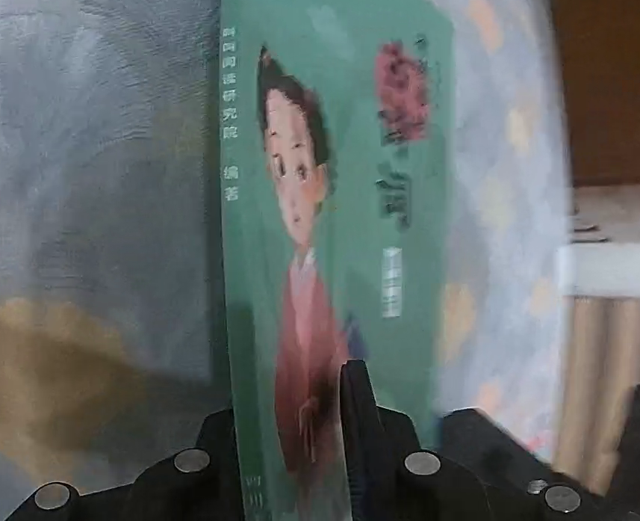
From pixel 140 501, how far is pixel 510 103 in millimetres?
338

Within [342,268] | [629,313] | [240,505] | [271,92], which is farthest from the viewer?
[629,313]

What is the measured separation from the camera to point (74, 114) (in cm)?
9.1

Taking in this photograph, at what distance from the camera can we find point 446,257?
0.717 feet

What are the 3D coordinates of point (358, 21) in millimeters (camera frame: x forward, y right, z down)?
(157, 15, -91)

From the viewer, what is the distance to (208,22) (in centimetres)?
11.7

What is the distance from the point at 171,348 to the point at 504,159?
0.851ft

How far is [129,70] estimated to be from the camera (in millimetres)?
100

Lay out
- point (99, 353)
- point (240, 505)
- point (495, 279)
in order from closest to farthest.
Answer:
1. point (240, 505)
2. point (99, 353)
3. point (495, 279)

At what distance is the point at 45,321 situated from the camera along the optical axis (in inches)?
3.44

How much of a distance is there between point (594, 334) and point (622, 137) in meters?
1.391

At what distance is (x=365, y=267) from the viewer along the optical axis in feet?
0.522

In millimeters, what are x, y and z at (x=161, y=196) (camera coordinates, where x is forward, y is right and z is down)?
(110, -40, -16)

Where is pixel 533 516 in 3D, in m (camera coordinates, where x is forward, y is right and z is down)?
(0.067, 0.039, 0.046)

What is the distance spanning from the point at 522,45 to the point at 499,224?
198mm

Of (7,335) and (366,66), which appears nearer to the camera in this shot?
(7,335)

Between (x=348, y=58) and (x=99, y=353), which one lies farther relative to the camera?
(x=348, y=58)

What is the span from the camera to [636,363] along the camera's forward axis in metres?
1.464

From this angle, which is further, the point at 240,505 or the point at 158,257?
the point at 158,257

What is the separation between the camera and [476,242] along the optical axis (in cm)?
25.1

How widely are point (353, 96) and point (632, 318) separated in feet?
5.962

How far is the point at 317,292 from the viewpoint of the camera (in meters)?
0.133

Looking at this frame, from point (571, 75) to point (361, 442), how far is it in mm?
613
